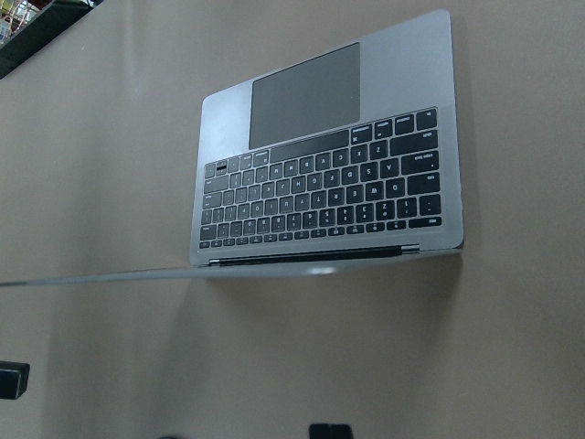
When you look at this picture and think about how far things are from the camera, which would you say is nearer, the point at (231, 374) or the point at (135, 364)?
the point at (231, 374)
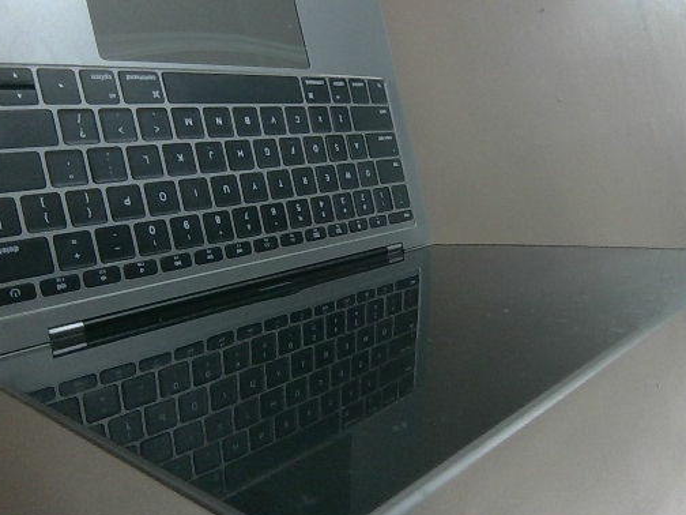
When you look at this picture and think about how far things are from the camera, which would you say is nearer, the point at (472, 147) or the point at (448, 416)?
the point at (448, 416)
